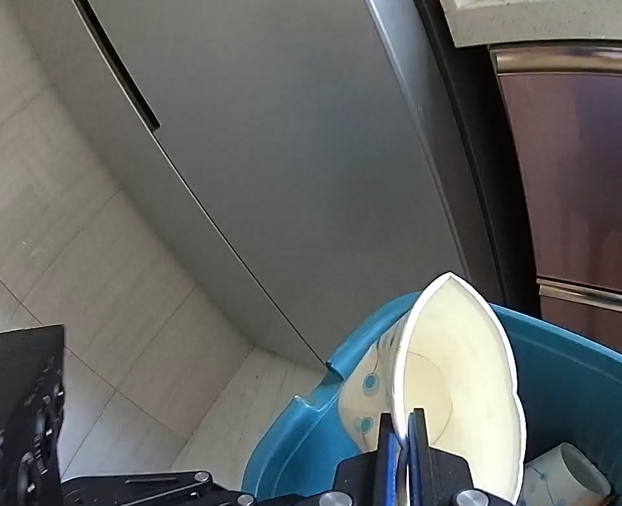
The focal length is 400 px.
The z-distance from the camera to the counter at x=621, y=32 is 222 mm.
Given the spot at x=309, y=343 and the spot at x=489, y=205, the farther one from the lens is the spot at x=309, y=343.
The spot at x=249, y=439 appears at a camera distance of 1120 mm.
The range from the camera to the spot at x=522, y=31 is 288 mm.
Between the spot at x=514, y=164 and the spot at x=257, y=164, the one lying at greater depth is the spot at x=257, y=164.
